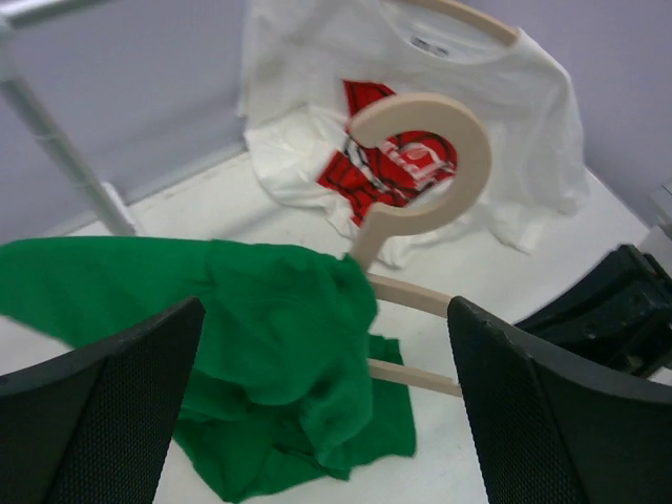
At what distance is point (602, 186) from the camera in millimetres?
759

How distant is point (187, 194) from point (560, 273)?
640mm

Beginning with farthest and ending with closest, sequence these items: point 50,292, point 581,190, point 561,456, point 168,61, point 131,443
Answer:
point 581,190 > point 168,61 > point 50,292 > point 131,443 > point 561,456

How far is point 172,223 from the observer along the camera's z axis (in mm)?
668

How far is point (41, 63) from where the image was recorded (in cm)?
47.6

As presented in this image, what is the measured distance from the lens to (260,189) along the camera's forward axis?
2.316 ft

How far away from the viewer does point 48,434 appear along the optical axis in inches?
2.98

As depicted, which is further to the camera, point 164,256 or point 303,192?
point 303,192

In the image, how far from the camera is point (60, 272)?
0.744 ft

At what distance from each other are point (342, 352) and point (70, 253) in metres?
0.17

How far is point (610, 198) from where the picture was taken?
2.450 feet

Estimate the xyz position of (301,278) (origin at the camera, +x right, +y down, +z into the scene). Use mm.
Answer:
(-24, 14, 239)

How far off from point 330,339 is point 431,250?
1.493 ft

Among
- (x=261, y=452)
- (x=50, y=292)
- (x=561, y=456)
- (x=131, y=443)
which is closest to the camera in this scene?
(x=561, y=456)

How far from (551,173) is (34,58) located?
684mm

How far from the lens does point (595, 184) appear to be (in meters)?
0.76

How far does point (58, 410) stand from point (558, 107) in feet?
1.82

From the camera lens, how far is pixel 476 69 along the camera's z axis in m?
0.50

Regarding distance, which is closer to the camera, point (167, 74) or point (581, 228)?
point (167, 74)

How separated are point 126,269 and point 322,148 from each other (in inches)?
20.64

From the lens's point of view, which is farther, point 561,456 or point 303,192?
point 303,192

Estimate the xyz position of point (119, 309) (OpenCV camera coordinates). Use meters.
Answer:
(-0.128, 0.031, 0.233)

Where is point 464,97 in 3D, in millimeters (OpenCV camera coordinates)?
(162, -210, 540)
